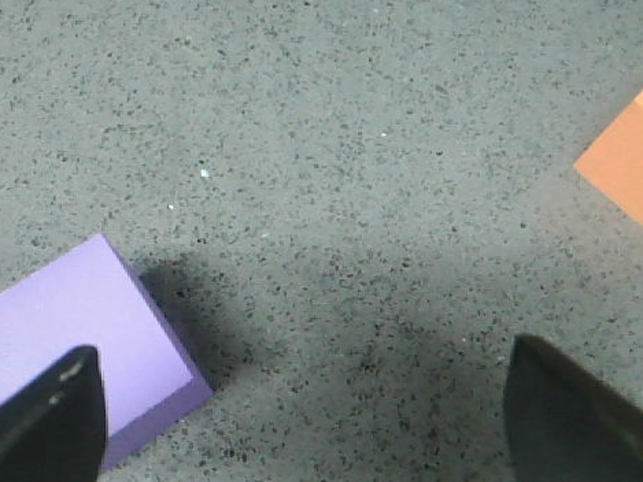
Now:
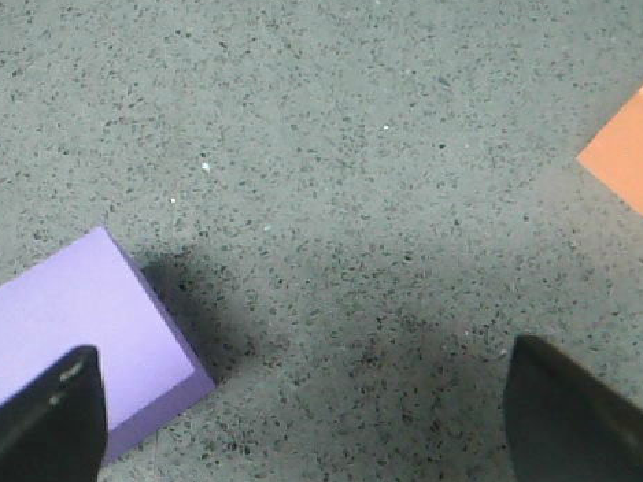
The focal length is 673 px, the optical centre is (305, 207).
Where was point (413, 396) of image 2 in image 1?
[411, 403]
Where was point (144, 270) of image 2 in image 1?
[142, 277]
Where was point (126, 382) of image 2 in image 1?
[124, 389]
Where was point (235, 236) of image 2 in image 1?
[233, 243]
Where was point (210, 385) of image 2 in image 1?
[208, 392]
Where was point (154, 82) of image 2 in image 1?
[153, 90]
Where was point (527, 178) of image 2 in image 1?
[524, 186]
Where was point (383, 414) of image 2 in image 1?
[380, 421]
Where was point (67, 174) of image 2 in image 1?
[66, 181]
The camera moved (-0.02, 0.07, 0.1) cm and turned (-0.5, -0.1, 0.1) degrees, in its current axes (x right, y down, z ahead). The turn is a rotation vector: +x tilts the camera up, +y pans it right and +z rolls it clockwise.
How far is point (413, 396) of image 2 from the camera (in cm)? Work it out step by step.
In image 1: (411, 403)
Lens distortion: small
Corrected for the turn = (411, 403) rotated by (0.5, 0.1, -0.1) degrees = (412, 397)
Shift in x = 412 − 413 = -1 px, too small to triangulate
Depth by eye ≈ 27.1 cm
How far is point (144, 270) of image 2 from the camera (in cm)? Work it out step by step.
In image 1: (142, 277)
Lens distortion: small
Corrected for the turn = (142, 277) rotated by (0.5, 0.1, -0.1) degrees = (144, 271)
Shift in y = 271 − 270 = 1 px, too small to triangulate
Depth by eye ≈ 28.5 cm
